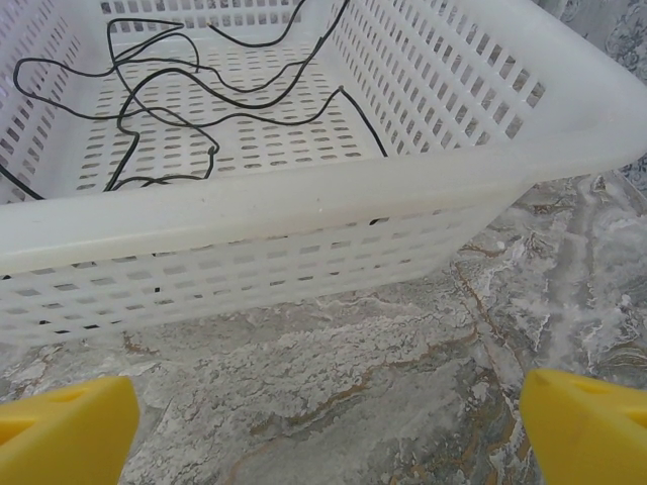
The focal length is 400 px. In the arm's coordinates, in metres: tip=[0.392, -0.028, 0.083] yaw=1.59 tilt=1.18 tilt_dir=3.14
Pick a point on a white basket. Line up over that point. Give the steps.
White basket: at (488, 80)
Going straight down, the gripper lands at: (322, 465)
Error right in the picture ≈ 0.073 m
Error up in the picture ≈ 0.131 m
Picture right, in the arm's axes = (cos(yaw), sin(yaw)) = (cos(1.59), sin(1.59)) = (-0.019, 1.000)
Picture up, in the arm's axes = (-sin(yaw), cos(yaw)) = (-1.000, -0.019)
Move = error right × picture right + error up × picture up = 0.073 × (-0.019, 1.000) + 0.131 × (-1.000, -0.019) = (-0.132, 0.071) m
New position = tip + move = (0.392, -0.028) + (-0.132, 0.071) = (0.260, 0.043) m
Length of the move = √((-0.132)² + 0.071²) = 0.150 m
Lined up already (within 0.02 m)? 0.150 ≥ 0.02, so no
